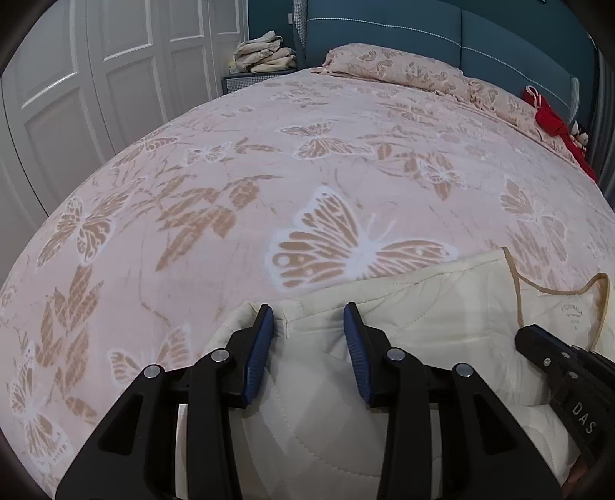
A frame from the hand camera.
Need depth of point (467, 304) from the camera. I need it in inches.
roughly 4.8 in
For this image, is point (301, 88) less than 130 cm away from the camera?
yes
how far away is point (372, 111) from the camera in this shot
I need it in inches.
roughly 15.8 in
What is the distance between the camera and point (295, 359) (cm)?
roughly 10.9 cm
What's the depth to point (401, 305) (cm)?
roughly 12.6 cm
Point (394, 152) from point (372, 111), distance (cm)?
roughly 20.2 cm
